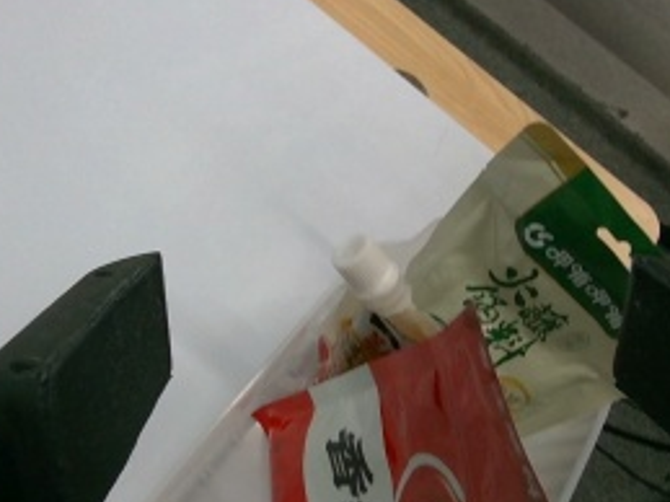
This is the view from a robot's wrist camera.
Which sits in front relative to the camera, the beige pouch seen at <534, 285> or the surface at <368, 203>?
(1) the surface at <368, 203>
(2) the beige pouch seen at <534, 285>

2

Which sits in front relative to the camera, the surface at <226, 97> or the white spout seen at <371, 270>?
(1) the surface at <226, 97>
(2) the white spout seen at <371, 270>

2

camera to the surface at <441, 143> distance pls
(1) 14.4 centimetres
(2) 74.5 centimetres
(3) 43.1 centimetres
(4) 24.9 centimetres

3

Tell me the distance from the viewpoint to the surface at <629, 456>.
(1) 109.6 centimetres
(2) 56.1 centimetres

1

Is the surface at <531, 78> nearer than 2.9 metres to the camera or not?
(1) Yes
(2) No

1

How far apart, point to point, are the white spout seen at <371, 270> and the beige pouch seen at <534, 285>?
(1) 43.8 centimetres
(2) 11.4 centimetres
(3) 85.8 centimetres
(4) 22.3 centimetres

2

